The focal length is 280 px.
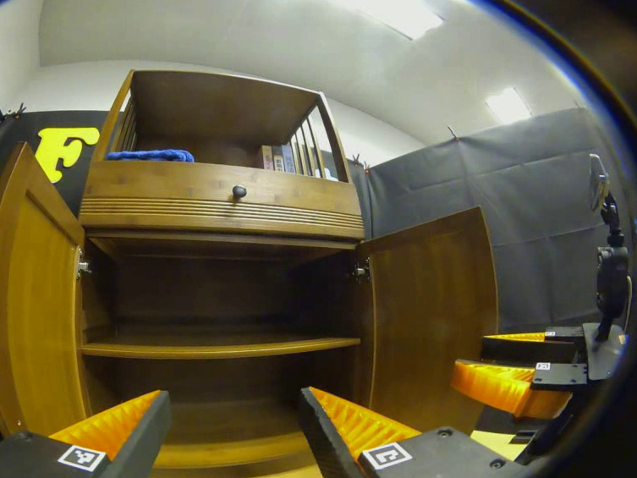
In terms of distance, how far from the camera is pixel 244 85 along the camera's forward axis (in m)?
0.72

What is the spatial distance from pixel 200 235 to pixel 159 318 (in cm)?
38.2

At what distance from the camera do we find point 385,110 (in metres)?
2.62

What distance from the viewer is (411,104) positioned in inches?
97.99

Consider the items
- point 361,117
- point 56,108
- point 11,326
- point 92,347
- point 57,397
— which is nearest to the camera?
point 11,326

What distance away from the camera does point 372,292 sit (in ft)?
1.75

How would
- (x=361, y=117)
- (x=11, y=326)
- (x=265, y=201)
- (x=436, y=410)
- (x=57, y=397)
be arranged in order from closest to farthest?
(x=11, y=326) → (x=57, y=397) → (x=436, y=410) → (x=265, y=201) → (x=361, y=117)

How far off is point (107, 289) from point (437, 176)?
1.51 meters

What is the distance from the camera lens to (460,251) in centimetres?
37.2

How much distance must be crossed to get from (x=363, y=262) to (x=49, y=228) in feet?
1.78

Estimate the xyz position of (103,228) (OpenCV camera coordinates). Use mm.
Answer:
(-345, -30, 341)

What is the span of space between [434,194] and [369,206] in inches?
17.63

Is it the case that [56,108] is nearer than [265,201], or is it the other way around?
[265,201]

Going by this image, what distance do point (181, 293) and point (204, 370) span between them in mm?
276

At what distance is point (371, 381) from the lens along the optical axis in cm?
48.1

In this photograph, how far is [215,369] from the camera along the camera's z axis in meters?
0.66

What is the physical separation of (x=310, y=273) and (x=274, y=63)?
2.26m

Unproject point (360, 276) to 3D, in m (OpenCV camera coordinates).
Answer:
(0.092, 0.086, 0.569)

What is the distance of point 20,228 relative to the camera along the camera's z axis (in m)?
0.11

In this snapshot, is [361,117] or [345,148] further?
[361,117]

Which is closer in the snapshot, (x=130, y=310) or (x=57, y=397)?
(x=57, y=397)

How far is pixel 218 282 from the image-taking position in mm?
708

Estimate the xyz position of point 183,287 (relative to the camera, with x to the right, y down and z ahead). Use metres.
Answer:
(-0.366, 0.149, 0.659)
